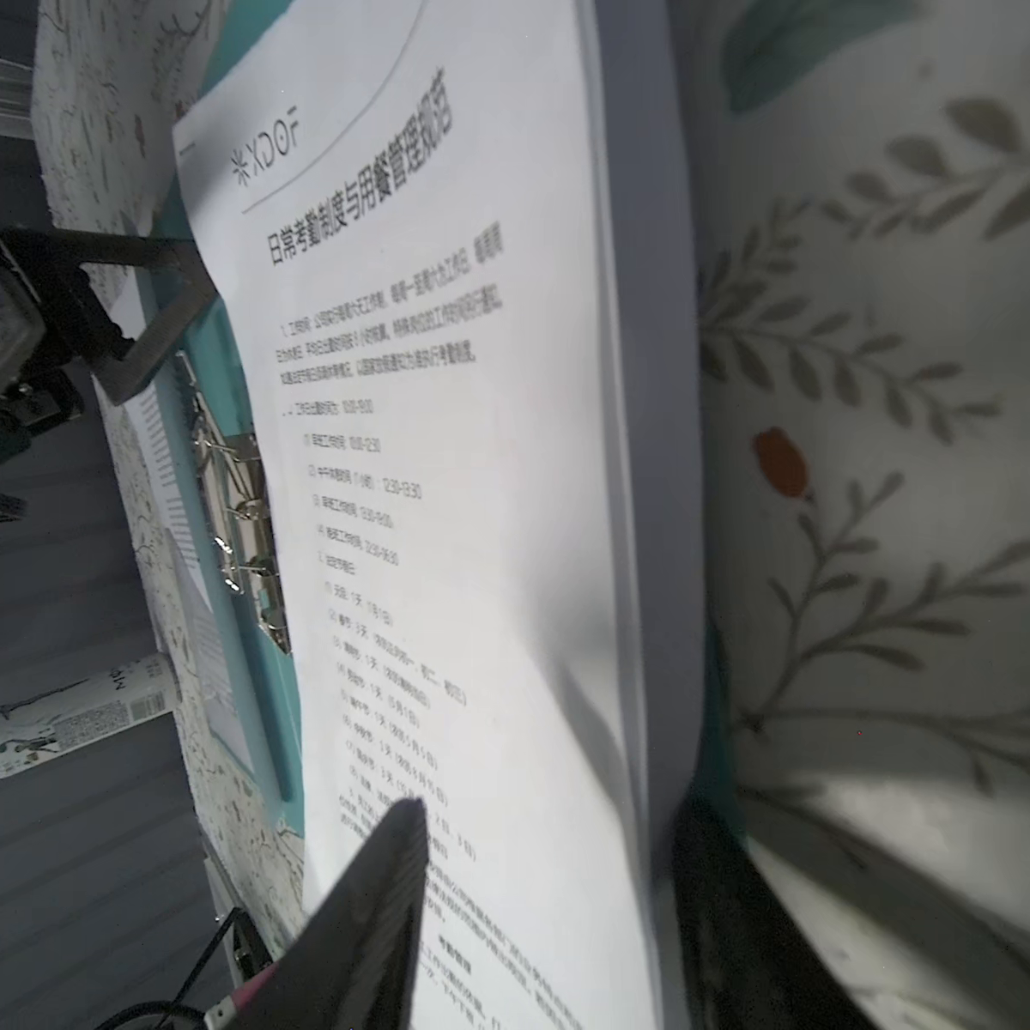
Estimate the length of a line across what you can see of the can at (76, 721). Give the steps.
Physical size ≈ 5.4 cm
Edge pixels: (64, 685), (84, 745)
Size in pixels = √((84 − 64)² + (745 − 685)²) = 63 px
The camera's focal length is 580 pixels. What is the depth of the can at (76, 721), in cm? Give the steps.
Distance = focal length × physical size ÷ size in pixels = 580 × 5.4 ÷ 63 = 49.7 cm
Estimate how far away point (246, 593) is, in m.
0.28
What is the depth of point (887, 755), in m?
0.08
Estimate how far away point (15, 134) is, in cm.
57.4
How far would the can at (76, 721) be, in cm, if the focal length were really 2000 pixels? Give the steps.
Distance = focal length × physical size ÷ size in pixels = 2000 × 5.4 ÷ 63 = 171.4 cm
